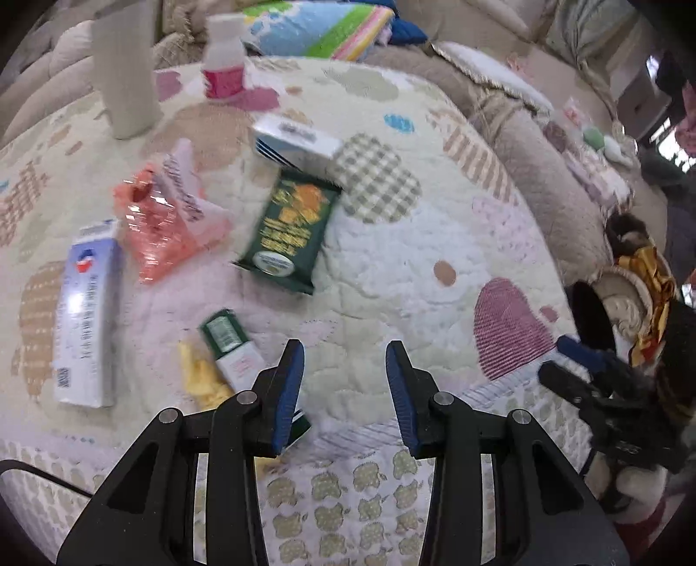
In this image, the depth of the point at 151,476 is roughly 1.7 inches.
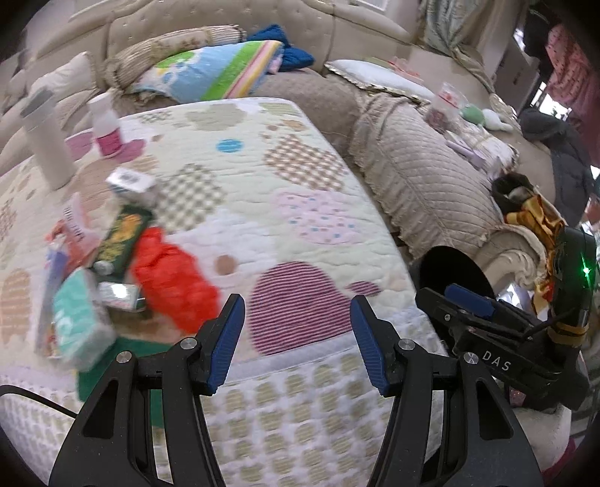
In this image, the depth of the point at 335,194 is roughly 11.9 inches.
